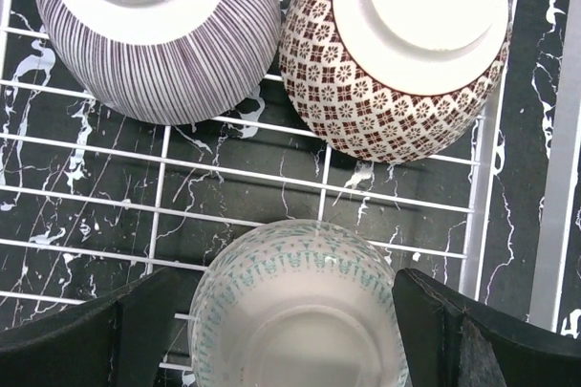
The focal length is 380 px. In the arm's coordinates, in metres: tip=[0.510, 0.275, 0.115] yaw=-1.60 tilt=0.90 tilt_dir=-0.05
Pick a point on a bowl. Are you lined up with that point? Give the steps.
Bowl: pixel (162, 61)
Spot straight below the gripper: (286, 275)
Gap right in the picture ≈ -0.051 m
Gap up in the picture ≈ 0.088 m
Picture right, in the arm's axes = (cos(yaw), sin(yaw)) = (cos(-1.60), sin(-1.60)) = (-0.029, -1.000)
Picture up, in the arm's axes = (-sin(yaw), cos(yaw)) = (1.000, -0.029)
Move = gap right · picture right + gap up · picture up = -0.051 · (-0.029, -1.000) + 0.088 · (1.000, -0.029) = (0.089, 0.048) m
Goal = tip + move = (0.510, 0.275) + (0.089, 0.048) = (0.599, 0.323) m
Distance to move = √(0.089² + 0.048²) = 0.101 m
Lined up (within 0.02 m)? 0.101 ≥ 0.02, so no
